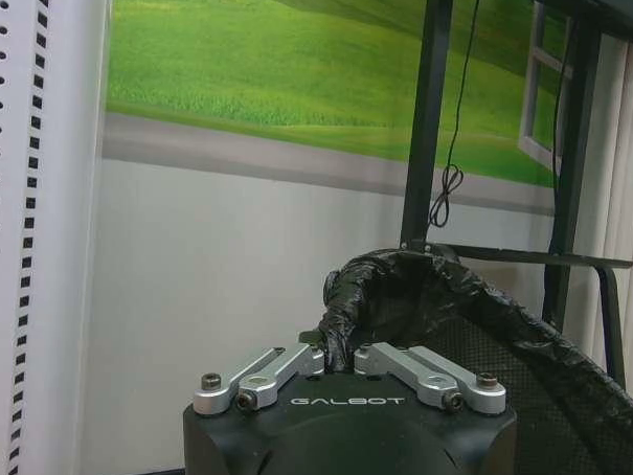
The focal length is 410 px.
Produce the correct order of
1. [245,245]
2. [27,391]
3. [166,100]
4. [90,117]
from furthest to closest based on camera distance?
[245,245] > [166,100] > [90,117] > [27,391]

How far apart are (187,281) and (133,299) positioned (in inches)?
4.21

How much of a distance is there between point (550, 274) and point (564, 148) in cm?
34.7

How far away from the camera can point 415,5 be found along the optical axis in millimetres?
999

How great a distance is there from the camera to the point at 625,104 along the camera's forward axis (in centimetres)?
113.9

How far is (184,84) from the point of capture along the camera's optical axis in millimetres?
801

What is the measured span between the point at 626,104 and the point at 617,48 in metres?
0.150

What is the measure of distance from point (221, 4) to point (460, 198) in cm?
73.3

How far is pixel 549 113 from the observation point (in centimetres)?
121.1

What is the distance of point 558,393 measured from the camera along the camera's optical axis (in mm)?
278

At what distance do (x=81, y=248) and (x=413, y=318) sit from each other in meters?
0.268

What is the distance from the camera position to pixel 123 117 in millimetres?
762

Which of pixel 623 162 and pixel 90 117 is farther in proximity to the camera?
pixel 623 162

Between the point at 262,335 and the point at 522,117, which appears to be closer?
the point at 262,335

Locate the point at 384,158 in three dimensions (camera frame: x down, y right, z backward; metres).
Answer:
(-0.190, 0.163, -0.996)

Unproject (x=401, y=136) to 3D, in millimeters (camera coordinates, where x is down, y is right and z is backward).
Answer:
(-246, 206, -1010)

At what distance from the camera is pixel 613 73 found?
1129 millimetres

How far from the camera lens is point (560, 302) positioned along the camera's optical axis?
111.3 cm

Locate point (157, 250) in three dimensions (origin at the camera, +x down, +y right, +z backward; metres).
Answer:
(0.026, -0.313, -0.805)

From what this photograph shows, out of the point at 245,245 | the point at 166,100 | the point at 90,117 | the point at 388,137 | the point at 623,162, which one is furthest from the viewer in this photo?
the point at 623,162

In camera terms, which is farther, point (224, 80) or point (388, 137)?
point (388, 137)

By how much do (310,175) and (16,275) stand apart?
691mm

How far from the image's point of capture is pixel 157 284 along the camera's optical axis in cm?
81.0
